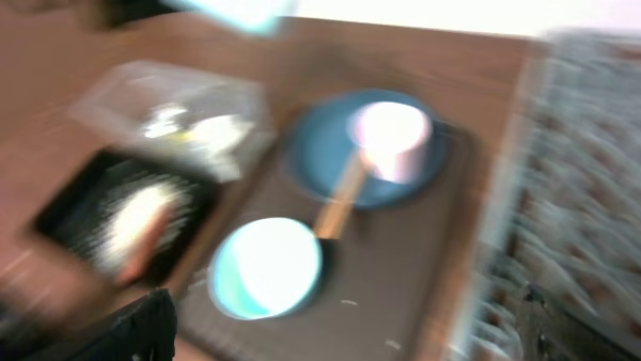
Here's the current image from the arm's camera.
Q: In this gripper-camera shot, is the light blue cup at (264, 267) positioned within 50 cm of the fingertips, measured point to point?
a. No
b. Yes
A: b
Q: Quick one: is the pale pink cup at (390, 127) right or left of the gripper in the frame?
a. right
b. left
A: a
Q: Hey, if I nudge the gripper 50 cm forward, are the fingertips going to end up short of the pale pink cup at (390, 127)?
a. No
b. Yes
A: a
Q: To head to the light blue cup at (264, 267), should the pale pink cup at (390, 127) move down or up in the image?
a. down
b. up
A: a
